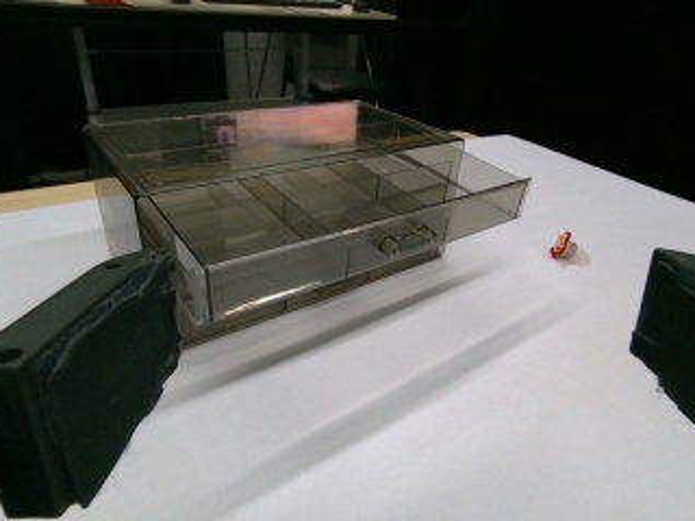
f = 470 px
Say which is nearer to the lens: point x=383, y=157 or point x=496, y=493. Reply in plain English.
Point x=496, y=493, by the look of it.

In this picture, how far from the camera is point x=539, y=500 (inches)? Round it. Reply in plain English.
Depth: 9 inches.

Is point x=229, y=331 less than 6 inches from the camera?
no

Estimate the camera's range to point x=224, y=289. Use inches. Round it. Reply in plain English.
Roughly 8 inches from the viewpoint.

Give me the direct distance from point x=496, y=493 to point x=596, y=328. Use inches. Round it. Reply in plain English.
Just about 7 inches.

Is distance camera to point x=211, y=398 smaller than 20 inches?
yes

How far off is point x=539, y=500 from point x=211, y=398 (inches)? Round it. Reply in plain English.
Just about 7 inches.

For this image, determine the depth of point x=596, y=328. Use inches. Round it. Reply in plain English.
13 inches.

